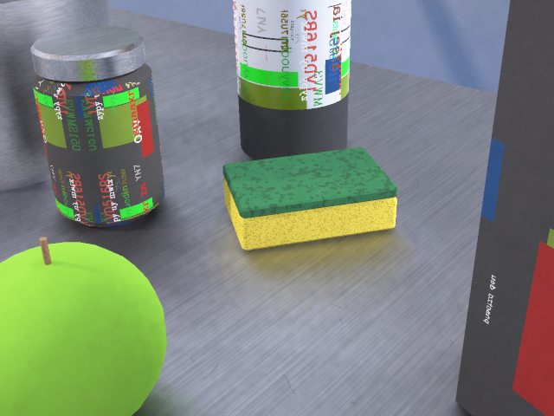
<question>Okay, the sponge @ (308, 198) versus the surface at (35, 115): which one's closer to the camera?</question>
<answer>The sponge @ (308, 198)</answer>
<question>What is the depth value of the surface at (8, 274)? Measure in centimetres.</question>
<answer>25.0 cm</answer>
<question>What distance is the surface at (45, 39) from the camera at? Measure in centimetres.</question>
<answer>38.7 cm</answer>
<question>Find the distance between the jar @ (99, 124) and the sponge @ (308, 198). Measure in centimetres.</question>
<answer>11.8 cm</answer>
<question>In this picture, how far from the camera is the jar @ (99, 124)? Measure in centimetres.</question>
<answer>37.5 cm</answer>
